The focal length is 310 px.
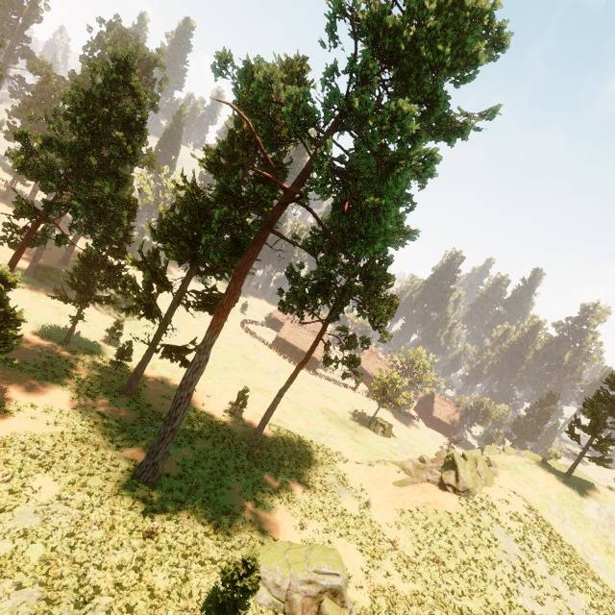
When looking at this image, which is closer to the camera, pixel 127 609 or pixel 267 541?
pixel 127 609

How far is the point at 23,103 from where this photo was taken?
57.5m

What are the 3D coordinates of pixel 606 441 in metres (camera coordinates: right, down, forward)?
(32.70, 14.64, 33.59)

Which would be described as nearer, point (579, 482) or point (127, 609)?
point (127, 609)

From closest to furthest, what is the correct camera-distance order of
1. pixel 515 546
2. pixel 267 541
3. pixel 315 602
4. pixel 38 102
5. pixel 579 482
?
pixel 315 602 < pixel 267 541 < pixel 515 546 < pixel 579 482 < pixel 38 102

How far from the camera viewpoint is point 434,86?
52.5 feet

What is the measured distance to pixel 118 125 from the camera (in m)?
21.0

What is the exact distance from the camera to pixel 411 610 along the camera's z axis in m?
17.5

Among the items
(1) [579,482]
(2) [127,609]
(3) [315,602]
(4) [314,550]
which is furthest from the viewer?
(1) [579,482]

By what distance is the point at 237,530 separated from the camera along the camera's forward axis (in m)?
18.8

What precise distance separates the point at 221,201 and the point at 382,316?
47.6 feet

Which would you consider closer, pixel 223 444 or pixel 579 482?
pixel 223 444

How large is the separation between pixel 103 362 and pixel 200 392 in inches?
420

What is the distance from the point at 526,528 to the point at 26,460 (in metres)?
34.7

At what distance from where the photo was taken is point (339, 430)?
43.5 m

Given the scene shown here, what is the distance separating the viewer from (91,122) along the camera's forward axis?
63.8ft

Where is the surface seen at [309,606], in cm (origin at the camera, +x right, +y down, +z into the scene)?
(12, 1462, 1502)

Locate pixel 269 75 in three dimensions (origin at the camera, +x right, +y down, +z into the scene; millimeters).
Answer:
(-2241, -13702, 18156)

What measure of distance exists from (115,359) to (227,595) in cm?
2934

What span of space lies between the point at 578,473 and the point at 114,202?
59.4 m

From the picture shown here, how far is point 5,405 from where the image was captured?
66.0ft

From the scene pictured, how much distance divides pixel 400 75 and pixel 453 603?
30933mm

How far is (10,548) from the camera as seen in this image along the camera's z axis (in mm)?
12531
